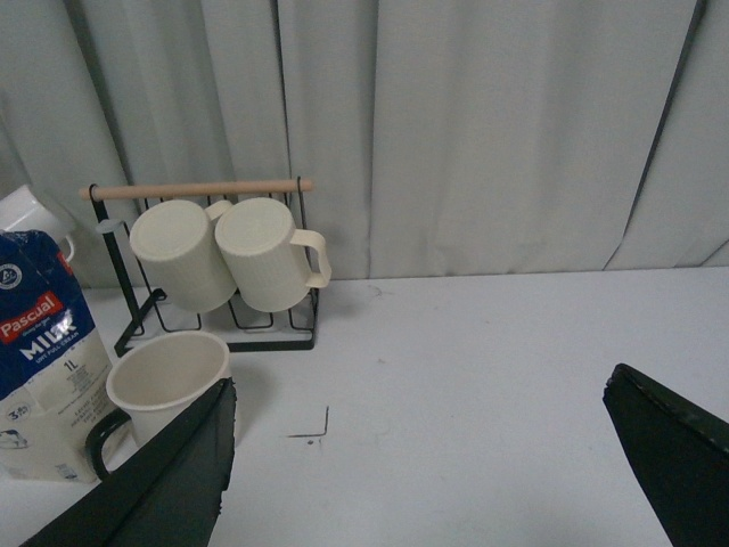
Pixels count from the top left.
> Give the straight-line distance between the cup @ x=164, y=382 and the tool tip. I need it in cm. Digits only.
36.9
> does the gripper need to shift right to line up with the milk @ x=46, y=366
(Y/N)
N
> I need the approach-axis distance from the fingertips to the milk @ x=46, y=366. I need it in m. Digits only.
0.167
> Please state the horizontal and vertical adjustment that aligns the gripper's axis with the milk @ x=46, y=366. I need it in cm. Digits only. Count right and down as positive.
[-23.3, 14.2]
